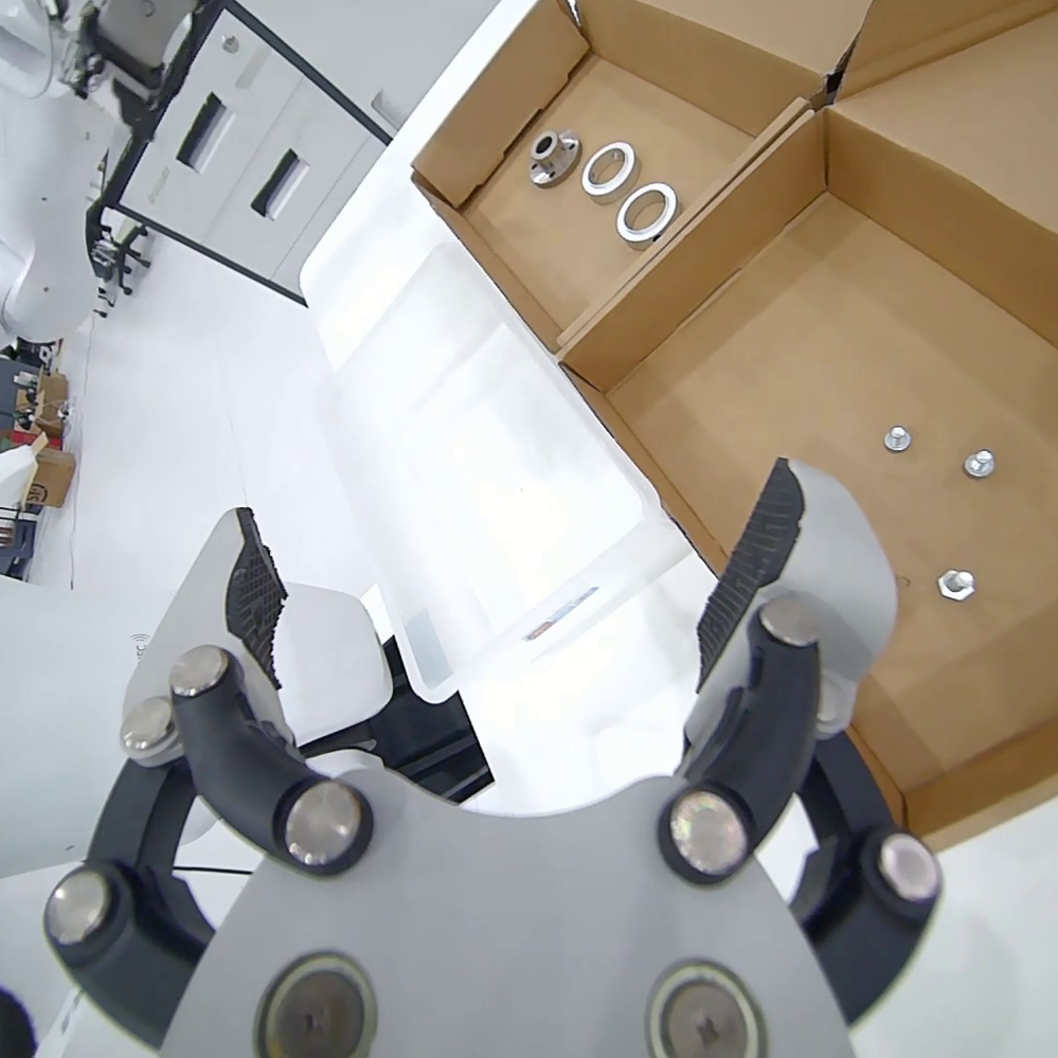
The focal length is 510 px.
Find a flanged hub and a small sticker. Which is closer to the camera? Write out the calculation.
Flanged hub: at (544, 157), depth ≈ 47.7 cm
Small sticker: at (560, 612), depth ≈ 32.5 cm
Compare the depths: 32.5 < 47.7
Answer: small sticker
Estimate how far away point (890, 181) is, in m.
0.273
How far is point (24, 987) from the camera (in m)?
2.040
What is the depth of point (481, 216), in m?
0.532
